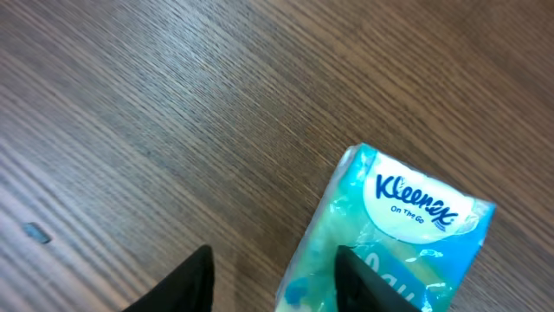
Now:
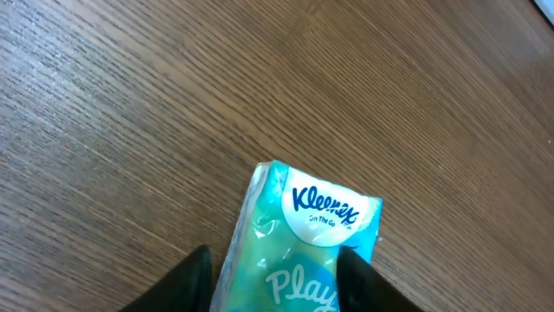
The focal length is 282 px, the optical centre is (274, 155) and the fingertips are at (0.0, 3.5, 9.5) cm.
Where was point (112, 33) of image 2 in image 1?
[301, 21]
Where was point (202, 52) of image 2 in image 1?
[378, 34]
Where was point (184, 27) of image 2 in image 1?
[363, 10]
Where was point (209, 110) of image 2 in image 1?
[381, 91]
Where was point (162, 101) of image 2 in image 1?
[339, 82]
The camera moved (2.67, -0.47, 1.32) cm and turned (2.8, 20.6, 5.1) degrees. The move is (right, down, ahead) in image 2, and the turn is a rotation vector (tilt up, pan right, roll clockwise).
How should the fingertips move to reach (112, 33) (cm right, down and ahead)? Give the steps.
In image 1: (301, 21)
Lens distortion: small
Without the rotation = (301, 21) rotated by (-2.8, -20.6, -5.1) degrees = (187, 36)
Disparity in x = 187 − 112 = 75 px
Pixels from centre = 187 − 274 = -87 px
Depth = (focal length × move right − pixels from centre × move ahead) ÷ disparity = (282 × 2.67 − (-87) × 1.32) ÷ 75 = (752.94 − (-114.84)) ÷ 75 = 867.78 ÷ 75 = 11.6 cm
Right of the camera ≈ -6.8 cm
Down from the camera ≈ -5.1 cm
From the fingertips = (right, down, depth) − fingertips = (-6.8, -5.1, 11.6) − (0.0, 3.5, 9.5) = (-6.8, -8.6, 2.1) cm
Between the fingers? no
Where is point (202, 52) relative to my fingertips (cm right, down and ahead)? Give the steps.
In image 1: (378, 34)
Lens distortion: small
Without the rotation = (378, 34) rotated by (-2.8, -20.6, -5.1) degrees = (262, 52)
Disparity in x = 262 − 202 = 60 px
Pixels from centre = 262 − 274 = -12 px
Depth = (focal length × move right − pixels from centre × move ahead) ÷ disparity = (282 × 2.67 − (-12) × 1.32) ÷ 60 = (752.94 − (-15.84)) ÷ 60 = 768.78 ÷ 60 = 12.8 cm
Right of the camera = (x − centre x) × depth ÷ focal length = (202 − 274) × 12.8 ÷ 282 = -3.3 cm
Down from the camera = (y − centre y) × depth ÷ focal length = (52 − 155) × 12.8 ÷ 282 = -4.7 cm
From the fingertips = (right, down, depth) − fingertips = (-3.3, -4.7, 12.8) − (0.0, 3.5, 9.5) = (-3.3, -8.2, 3.3) cm
Between the fingers? no
